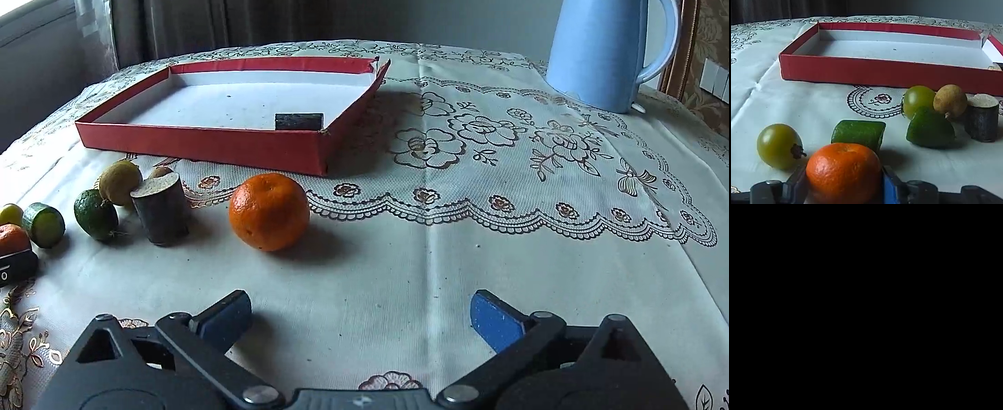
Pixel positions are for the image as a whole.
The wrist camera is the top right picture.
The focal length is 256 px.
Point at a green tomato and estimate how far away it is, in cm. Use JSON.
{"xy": [779, 146], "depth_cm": 17.1}
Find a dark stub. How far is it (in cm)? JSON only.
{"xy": [982, 117], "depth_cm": 19.8}
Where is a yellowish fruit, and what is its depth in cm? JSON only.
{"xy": [950, 100], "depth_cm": 19.7}
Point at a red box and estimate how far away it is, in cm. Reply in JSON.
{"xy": [901, 70], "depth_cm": 27.8}
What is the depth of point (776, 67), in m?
0.356
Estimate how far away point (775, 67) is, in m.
0.353
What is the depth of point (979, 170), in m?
0.173
